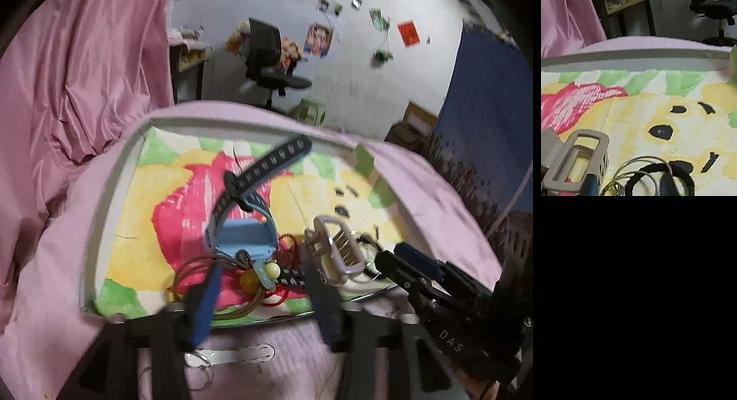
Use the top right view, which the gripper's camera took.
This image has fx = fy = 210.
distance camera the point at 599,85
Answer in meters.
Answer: 0.285 meters
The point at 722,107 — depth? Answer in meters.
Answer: 0.218 meters
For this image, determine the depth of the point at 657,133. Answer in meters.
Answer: 0.194 meters
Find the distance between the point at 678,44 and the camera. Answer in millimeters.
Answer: 454 millimeters
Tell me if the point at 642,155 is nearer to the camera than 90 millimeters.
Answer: no
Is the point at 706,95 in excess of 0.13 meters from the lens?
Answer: yes
